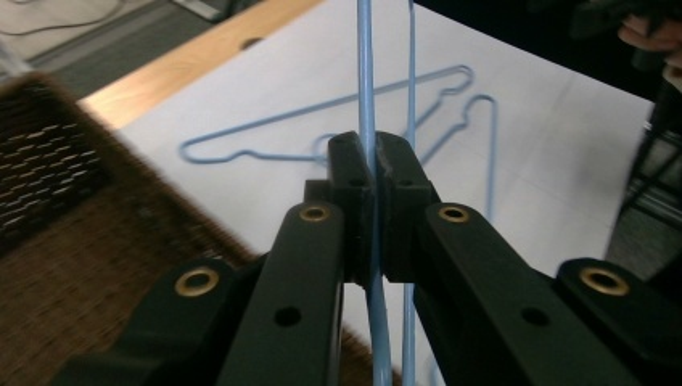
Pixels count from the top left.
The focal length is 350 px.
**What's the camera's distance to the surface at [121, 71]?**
55.7 inches

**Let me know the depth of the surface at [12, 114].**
10.3 inches

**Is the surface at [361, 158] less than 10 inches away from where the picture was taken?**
yep

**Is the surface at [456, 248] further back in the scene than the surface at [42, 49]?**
nope

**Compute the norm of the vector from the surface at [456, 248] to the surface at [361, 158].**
1.7 inches

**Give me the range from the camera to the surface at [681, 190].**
45.8 inches

